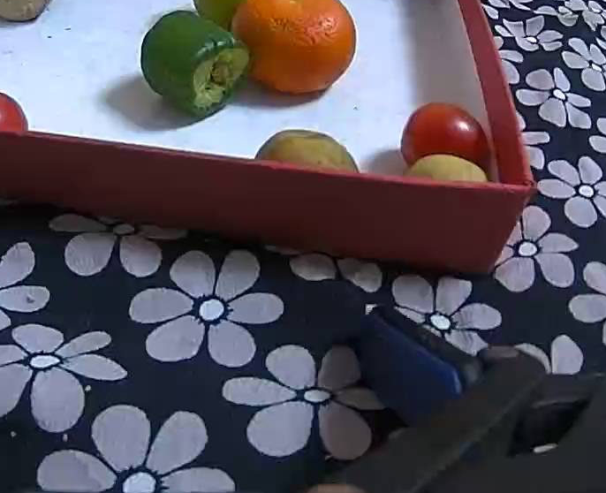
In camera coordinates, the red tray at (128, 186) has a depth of 170mm.
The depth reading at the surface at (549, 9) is 329mm.
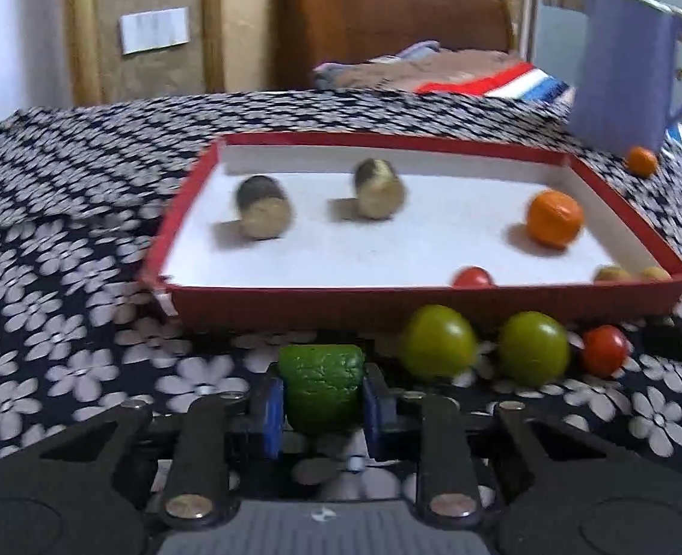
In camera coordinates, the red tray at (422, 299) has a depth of 206mm.
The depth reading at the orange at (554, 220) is 283mm.
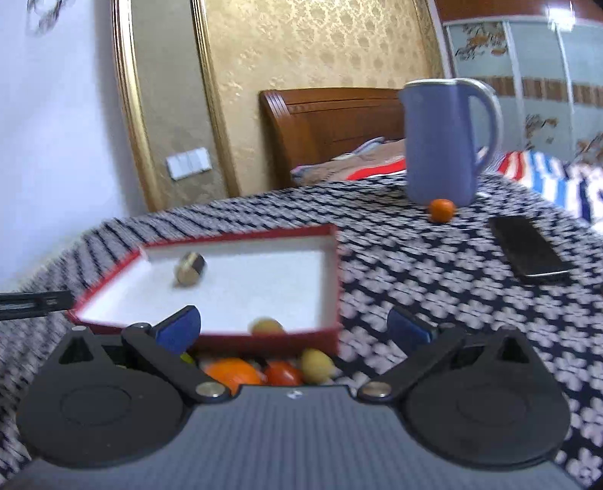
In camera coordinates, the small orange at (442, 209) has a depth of 400mm.
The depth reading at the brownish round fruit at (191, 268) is 343mm.
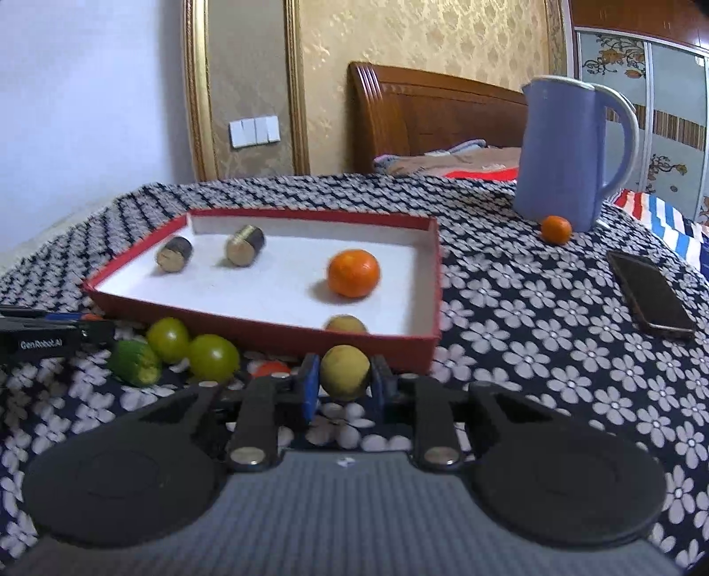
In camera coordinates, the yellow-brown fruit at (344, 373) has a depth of 126mm.
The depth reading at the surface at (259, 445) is 61mm.
